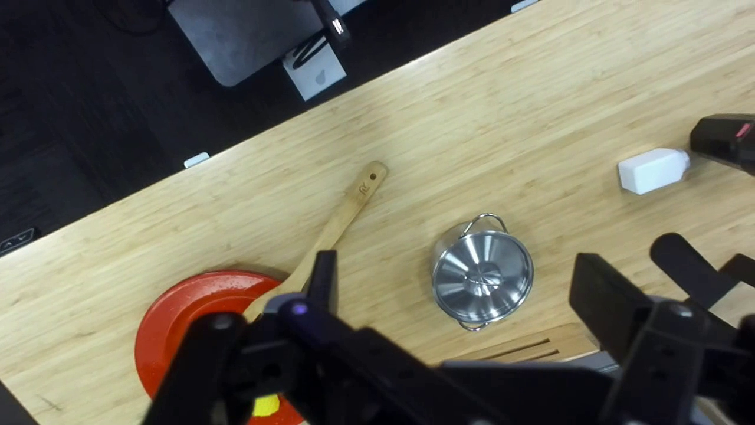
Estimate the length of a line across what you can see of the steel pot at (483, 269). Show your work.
Real span ≈ 12.0 cm
Edges: (439, 305), (517, 239)
Apparent span = sqrt((517 - 439)^2 + (305 - 239)^2) = 102 px
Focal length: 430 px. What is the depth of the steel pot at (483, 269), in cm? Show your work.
Distance from the camera = focal length * real span / apparent span = 430 * 12.0 / 102 = 50.6 cm
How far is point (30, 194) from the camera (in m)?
1.343
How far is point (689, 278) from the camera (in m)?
0.597
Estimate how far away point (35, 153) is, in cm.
130.9
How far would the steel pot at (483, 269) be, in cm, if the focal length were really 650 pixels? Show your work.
Distance from the camera = focal length * real span / apparent span = 650 * 12.0 / 102 = 76.5 cm
